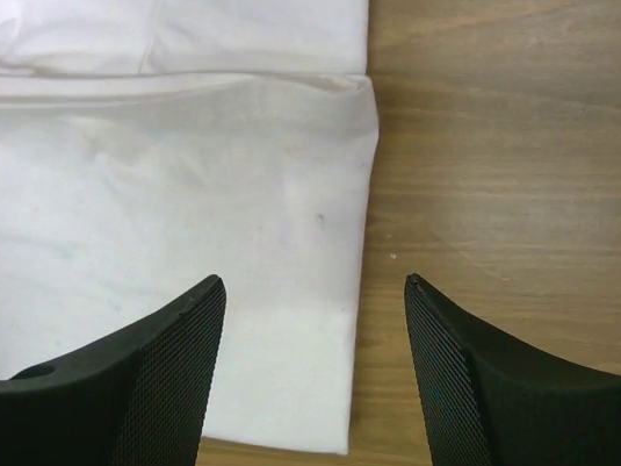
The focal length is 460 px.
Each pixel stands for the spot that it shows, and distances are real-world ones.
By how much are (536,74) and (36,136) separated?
0.219 meters

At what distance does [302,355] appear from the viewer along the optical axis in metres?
0.236

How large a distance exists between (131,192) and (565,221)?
201 millimetres

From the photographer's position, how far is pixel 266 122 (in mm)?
200

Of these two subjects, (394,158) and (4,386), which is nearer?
(4,386)

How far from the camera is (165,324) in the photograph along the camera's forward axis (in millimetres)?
104

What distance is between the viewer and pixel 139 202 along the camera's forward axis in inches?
8.60

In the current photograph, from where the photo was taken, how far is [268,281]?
22.5cm

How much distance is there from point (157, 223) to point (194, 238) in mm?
19

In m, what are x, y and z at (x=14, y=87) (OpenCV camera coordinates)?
(-0.127, -0.062, 0.198)

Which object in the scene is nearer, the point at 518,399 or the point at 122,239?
the point at 518,399

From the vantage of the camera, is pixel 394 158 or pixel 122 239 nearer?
pixel 394 158

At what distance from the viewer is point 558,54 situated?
17.4 cm

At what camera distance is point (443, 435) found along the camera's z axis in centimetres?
10.1

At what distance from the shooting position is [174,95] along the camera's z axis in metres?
0.193

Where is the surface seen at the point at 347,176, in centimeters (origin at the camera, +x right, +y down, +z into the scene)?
(1.7, -2.6, 20.4)

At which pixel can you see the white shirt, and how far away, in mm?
[189, 176], 212 mm

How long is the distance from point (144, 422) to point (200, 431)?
0.125 ft
